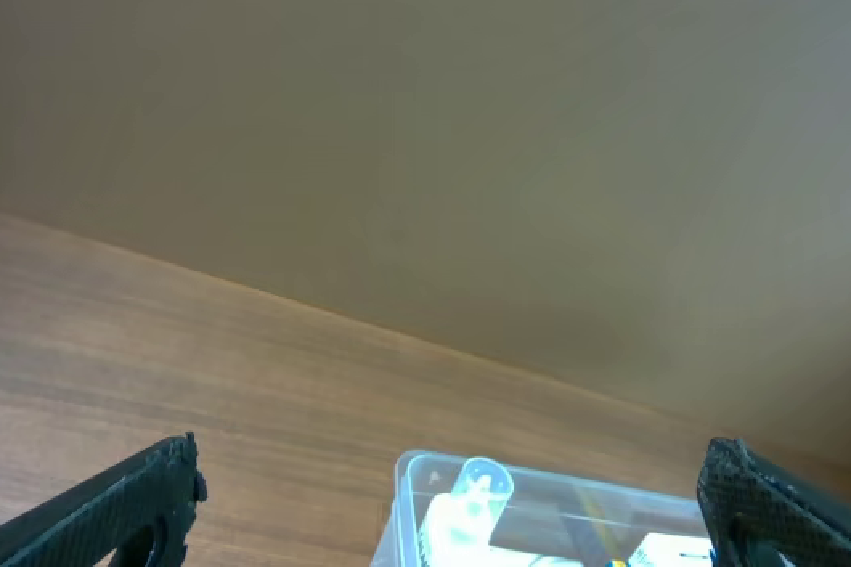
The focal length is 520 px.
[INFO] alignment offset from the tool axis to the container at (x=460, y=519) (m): 0.005 to the right / 0.168 down
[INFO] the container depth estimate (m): 0.280
